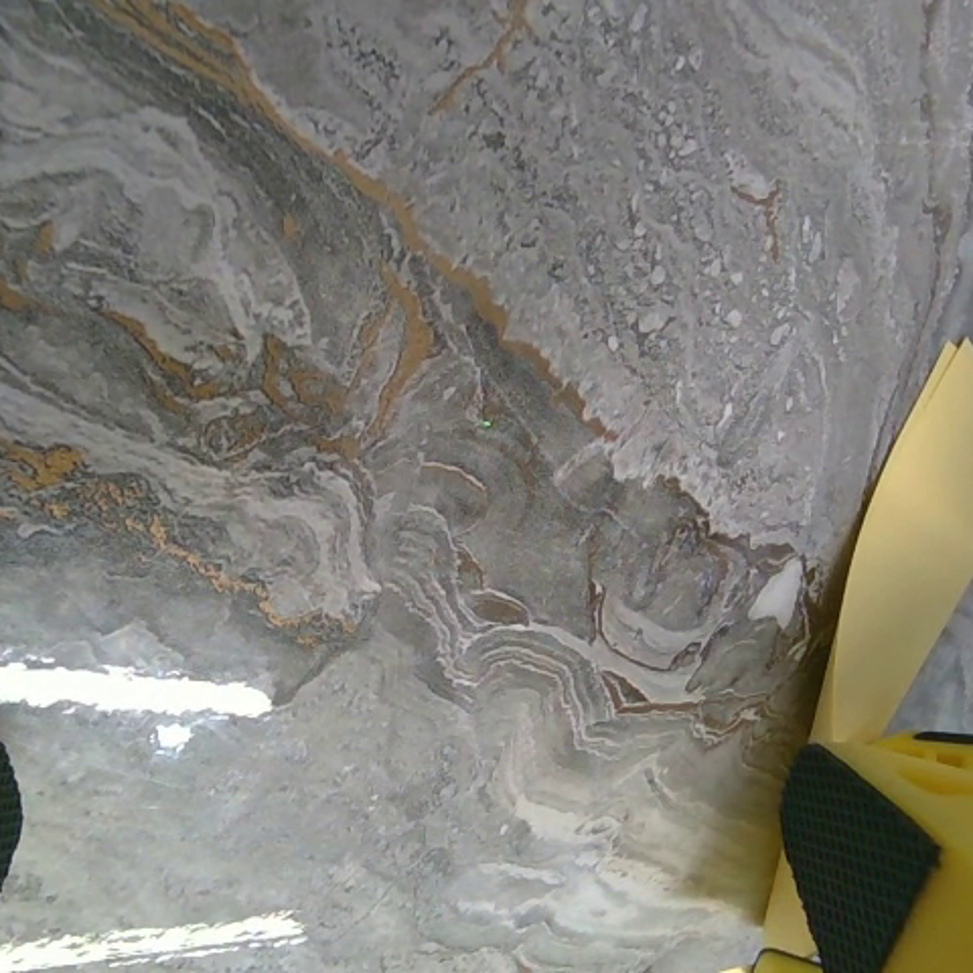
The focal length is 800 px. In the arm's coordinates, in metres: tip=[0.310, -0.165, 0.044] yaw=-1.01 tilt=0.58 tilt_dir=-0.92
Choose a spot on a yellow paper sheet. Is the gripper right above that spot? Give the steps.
Yellow paper sheet: pixel (951, 485)
Spot straight below the gripper: (279, 654)
Error right in the picture ≈ 0.210 m
Error up in the picture ≈ -0.021 m (measured parallel to the ground, though from here the point appears above the landing spot)
Picture right, in the arm's axes = (cos(yaw), sin(yaw)) = (cos(-1.01), sin(-1.01)) = (0.532, -0.847)
Picture up, in the arm's axes = (-sin(yaw), cos(yaw)) = (0.847, 0.532)
Move = error right × picture right + error up × picture up = 0.210 × (0.532, -0.847) + (-0.021) × (0.847, 0.532) = (0.094, -0.189) m
Goal = tip + move = (0.310, -0.165) + (0.094, -0.189) = (0.404, -0.354) m
Distance to move = √(0.094² + (-0.189)²) = 0.211 m
Lined up (within 0.02 m)? 0.211 ≥ 0.02, so no
